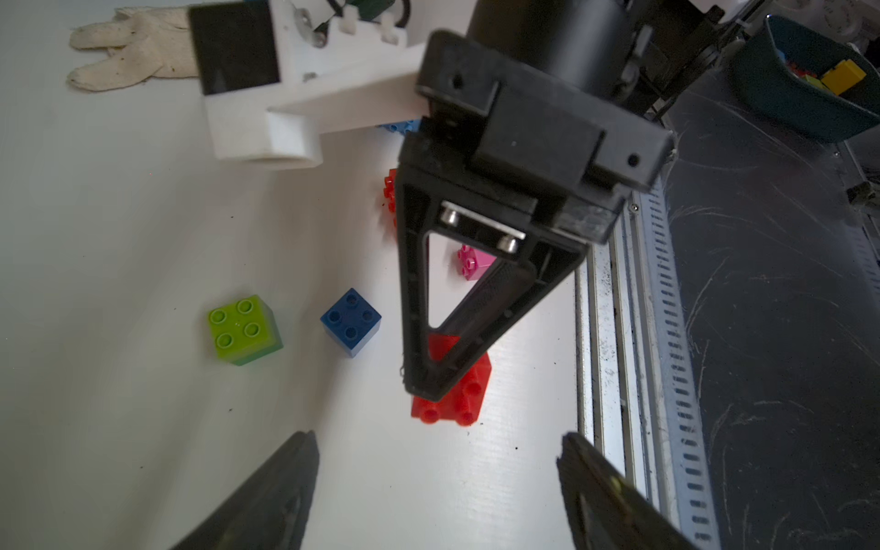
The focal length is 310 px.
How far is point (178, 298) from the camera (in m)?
0.24
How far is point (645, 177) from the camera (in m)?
0.08
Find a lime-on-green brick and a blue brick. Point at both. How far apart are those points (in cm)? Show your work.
Lime-on-green brick: at (245, 337), depth ≈ 20.3 cm
Blue brick: at (349, 319), depth ≈ 22.3 cm
Gap across the image ≈ 6.4 cm
Depth gap = 22.3 - 20.3 = 2.0 cm
Distance = sqrt(gap across the image^2 + depth gap^2) = sqrt(6.4^2 + 2.0^2) = 6.7 cm
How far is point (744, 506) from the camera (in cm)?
27.8
